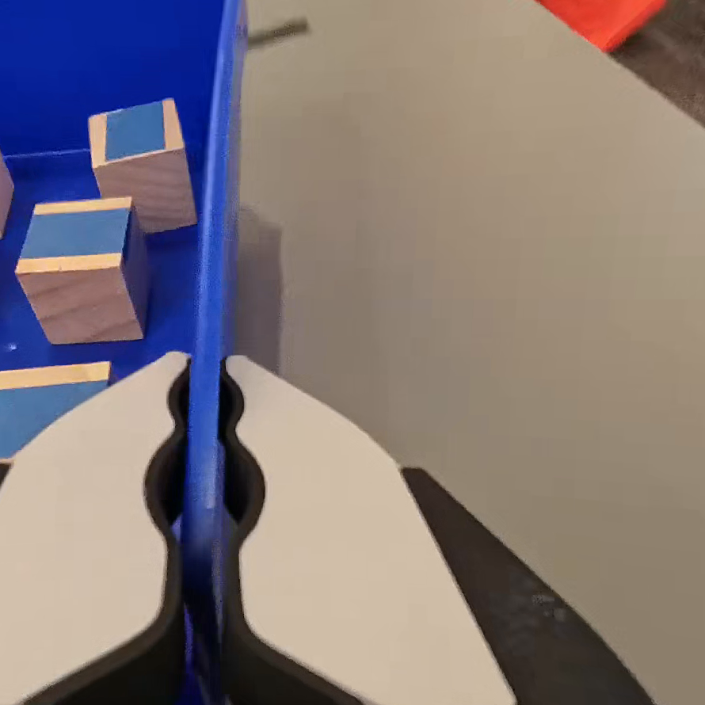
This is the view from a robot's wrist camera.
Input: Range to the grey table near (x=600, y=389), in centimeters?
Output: 25.3 cm
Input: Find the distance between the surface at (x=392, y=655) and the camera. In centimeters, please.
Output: 6.8 cm
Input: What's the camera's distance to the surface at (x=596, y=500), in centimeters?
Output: 22.2 cm
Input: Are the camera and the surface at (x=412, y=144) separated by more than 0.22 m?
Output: Yes
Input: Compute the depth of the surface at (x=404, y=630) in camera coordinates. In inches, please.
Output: 2.8 in
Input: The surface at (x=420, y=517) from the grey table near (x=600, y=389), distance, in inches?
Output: 7.1 in
